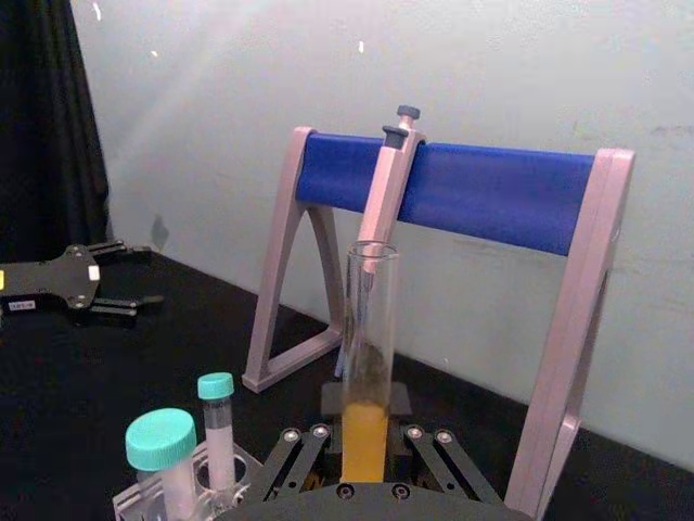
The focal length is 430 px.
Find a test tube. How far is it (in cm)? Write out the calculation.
Location: (215, 388)
Endpoints: (215, 373), (217, 490)
Size in pixels = sqrt((217 - 215)^2 + (490 - 373)^2) = 117 px
True size: about 7.0 cm
Depth = focal length * true size / size in pixels = 430 * 7.0 / 117 = 25.7 cm
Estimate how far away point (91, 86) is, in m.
0.897
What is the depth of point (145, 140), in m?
0.819
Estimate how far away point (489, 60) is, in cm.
40.4
